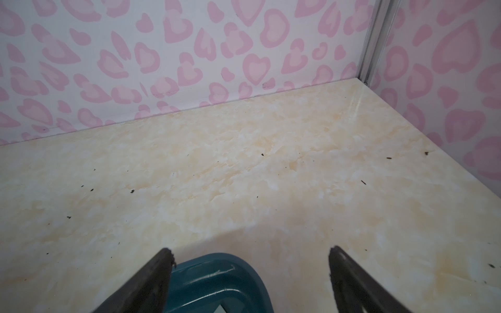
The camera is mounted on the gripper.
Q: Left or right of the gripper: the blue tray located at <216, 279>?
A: The answer is left.
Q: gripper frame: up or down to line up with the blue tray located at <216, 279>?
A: Shift down.
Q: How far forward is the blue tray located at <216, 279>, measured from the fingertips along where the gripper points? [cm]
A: Roughly 5.0 cm ahead of the tips.
